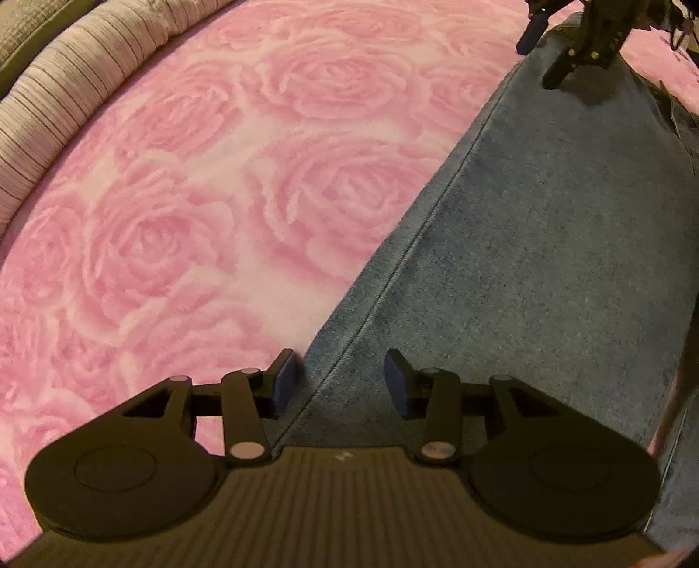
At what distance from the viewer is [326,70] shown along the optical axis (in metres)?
0.201

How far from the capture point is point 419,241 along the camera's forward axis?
14.6cm

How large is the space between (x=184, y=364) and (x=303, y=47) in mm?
245

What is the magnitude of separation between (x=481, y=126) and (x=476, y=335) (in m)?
0.128

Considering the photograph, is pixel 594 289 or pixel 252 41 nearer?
pixel 594 289

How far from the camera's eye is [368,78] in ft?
0.642

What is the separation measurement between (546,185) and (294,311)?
0.501 feet

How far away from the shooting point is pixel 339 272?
0.150 metres

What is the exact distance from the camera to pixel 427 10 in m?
0.233

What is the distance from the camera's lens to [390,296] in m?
0.138

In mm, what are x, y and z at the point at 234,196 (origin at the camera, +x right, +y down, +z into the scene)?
(-61, -46, 167)

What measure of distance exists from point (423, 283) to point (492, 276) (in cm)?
3.4

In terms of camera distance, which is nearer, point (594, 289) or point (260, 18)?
point (594, 289)

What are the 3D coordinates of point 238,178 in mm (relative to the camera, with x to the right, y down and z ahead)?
(-61, -57, 171)

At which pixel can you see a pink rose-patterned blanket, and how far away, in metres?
(196, 196), 0.168 metres

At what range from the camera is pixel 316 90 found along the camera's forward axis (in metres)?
0.193

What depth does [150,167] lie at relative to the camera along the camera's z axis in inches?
7.05
